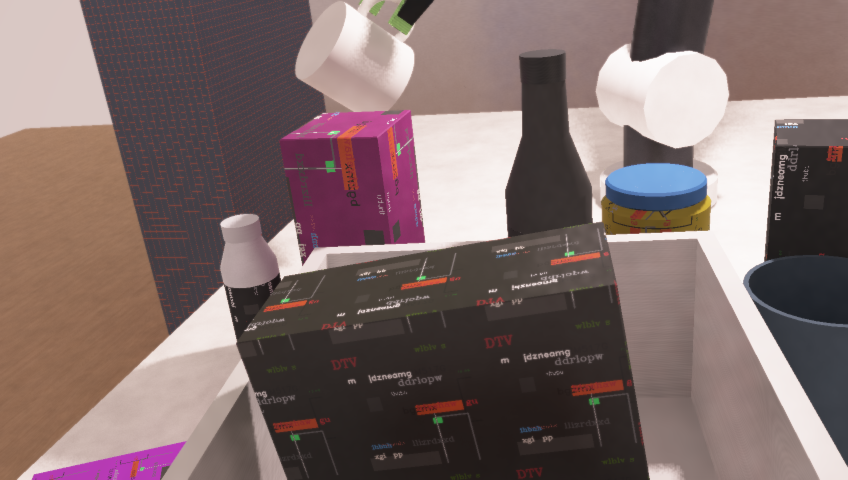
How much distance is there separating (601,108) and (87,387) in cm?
185.8

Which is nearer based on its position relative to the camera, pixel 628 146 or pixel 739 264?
pixel 739 264

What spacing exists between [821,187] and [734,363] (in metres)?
0.136

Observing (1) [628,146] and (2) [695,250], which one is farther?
(1) [628,146]

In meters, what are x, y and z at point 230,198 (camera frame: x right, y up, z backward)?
(-0.517, 0.111, -2.000)

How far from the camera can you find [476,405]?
0.304 metres

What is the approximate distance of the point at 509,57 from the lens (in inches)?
141.48

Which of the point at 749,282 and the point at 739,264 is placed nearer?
the point at 749,282

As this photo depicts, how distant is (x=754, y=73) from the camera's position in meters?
2.740

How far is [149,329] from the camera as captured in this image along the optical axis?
2.471 meters

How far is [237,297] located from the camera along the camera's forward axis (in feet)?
1.947

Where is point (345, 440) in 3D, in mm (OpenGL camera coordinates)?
(-34, -86, -320)

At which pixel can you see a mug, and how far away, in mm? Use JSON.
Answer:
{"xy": [355, 59], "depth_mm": 680}

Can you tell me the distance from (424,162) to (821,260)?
0.707 m

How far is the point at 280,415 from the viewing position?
32.0 cm

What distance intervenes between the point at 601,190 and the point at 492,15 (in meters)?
2.913

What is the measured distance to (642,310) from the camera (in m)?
0.486

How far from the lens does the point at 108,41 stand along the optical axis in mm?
1901
